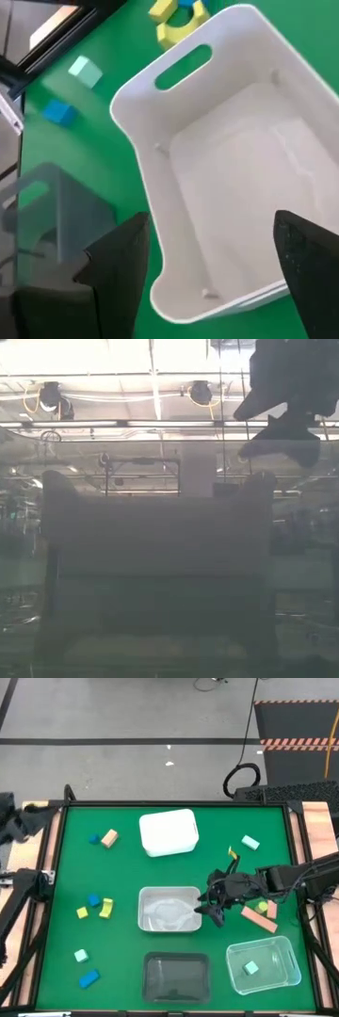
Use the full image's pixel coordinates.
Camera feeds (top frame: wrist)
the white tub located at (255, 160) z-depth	25.0 cm.
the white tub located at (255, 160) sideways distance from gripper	Right by 5.0 cm.
